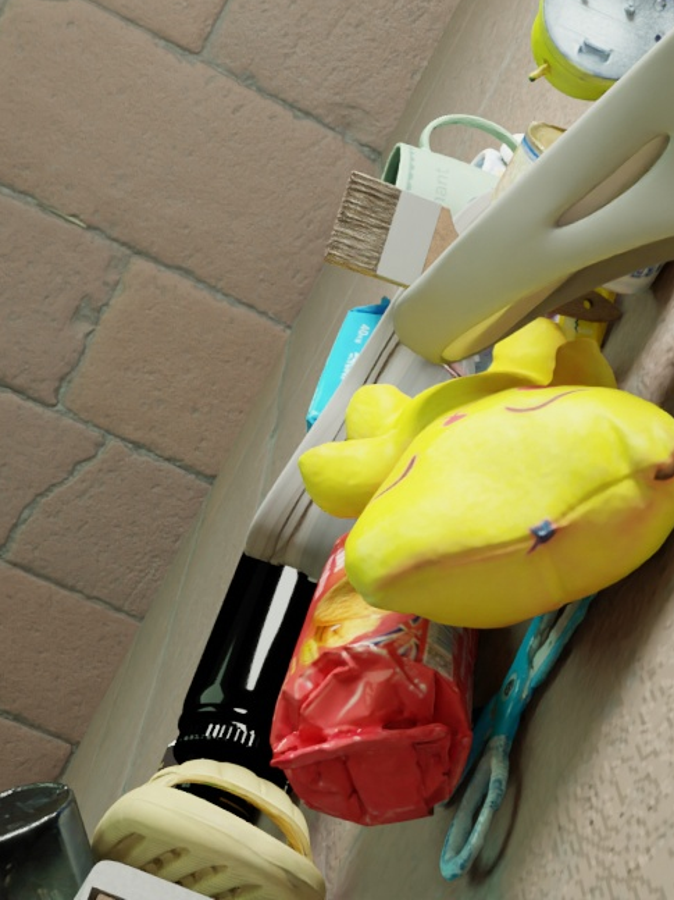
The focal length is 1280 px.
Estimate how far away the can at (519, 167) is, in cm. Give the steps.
Edge pixels: (515, 149), (658, 274)
Actual size parallel to the image plane: about 8.6 cm
Size in the image = sqrt((658 - 515)^2 + (274 - 149)^2) = 190 px
Depth = focal length * actual size / size in the image = 1280 * 8.6 / 190 = 57.9 cm
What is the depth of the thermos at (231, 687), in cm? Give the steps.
Edge pixels: (268, 563), (228, 763)
Actual size parallel to the image plane: about 13.1 cm
Size in the image = sqrt((268 - 228)^2 + (763 - 563)^2) = 204 px
Depth = focal length * actual size / size in the image = 1280 * 13.1 / 204 = 82.2 cm
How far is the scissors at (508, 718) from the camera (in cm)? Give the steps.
Edge pixels: (566, 605), (446, 880)
Actual size parallel to the image plane: about 12.0 cm
Size in the image = sqrt((566 - 446)^2 + (880 - 605)^2) = 300 px
Depth = focal length * actual size / size in the image = 1280 * 12.0 / 300 = 51.2 cm
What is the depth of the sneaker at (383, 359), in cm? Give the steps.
Edge pixels: (418, 196), (312, 577)
Actual size parallel to the image plane: about 21.3 cm
Size in the image = sqrt((418 - 312)^2 + (577 - 196)^2) = 395 px
Depth = focal length * actual size / size in the image = 1280 * 21.3 / 395 = 69.0 cm
